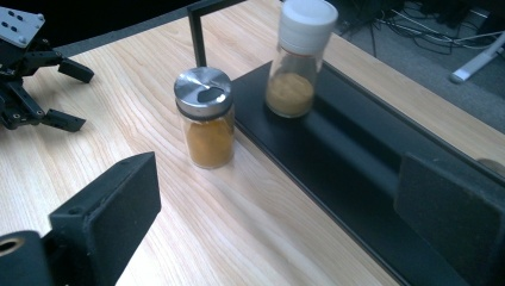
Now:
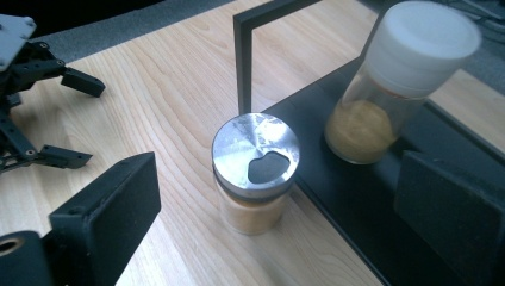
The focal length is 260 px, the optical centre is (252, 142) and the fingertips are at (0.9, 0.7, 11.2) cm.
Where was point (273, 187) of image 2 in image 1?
[213, 105]
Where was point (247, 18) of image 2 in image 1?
[196, 8]
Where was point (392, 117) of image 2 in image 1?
[303, 75]
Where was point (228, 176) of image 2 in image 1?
[184, 100]
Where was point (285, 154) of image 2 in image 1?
[221, 88]
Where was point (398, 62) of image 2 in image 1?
[294, 32]
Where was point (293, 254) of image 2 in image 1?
[243, 180]
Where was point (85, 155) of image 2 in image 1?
[80, 119]
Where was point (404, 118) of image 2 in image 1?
[312, 76]
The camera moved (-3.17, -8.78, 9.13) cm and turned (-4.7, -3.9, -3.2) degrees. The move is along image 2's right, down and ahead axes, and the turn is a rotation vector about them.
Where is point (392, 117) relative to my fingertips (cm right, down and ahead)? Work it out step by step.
Same point in image 1: (303, 75)
Lens distortion: small
Without the rotation = (303, 75) rotated by (4.7, 3.9, 3.2) degrees = (328, 54)
Parallax in x = 328 - 392 = -64 px
Pixels from centre = 328 - 252 = 76 px
Depth = (focal length · move right - pixels from centre · move ahead) / parallax = (260 · (-3.17) - 76 · 9.13) / (-64) = (-824.2 - 693.88) / (-64) = -1518.08 / (-64) = 23.7 cm
Right of the camera ≈ 12.9 cm
Down from the camera ≈ -2.4 cm
From the fingertips = (right, down, depth) - fingertips = (12.9, -2.4, 23.7) - (0.9, 0.7, 11.2) = (12.0, -3.1, 12.5) cm
Between the fingers? no
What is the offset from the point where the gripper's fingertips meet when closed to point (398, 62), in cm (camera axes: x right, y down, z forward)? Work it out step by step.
Same point in image 1: (294, 32)
Lens distortion: small
Without the rotation = (294, 32) rotated by (4.7, 3.9, 3.2) degrees = (322, 7)
Parallax in x = 322 - 398 = -76 px
Pixels from centre = 322 - 252 = 70 px
Depth = (focal length · move right - pixels from centre · move ahead) / parallax = (260 · (-3.17) - 70 · 9.13) / (-76) = (-824.2 - 639.1) / (-76) = -1463.3 / (-76) = 19.3 cm
Right of the camera ≈ 11.0 cm
Down from the camera ≈ -6.0 cm
From the fingertips = (right, down, depth) - fingertips = (11.0, -6.0, 19.3) - (0.9, 0.7, 11.2) = (10.1, -6.7, 8.1) cm
Between the fingers? no
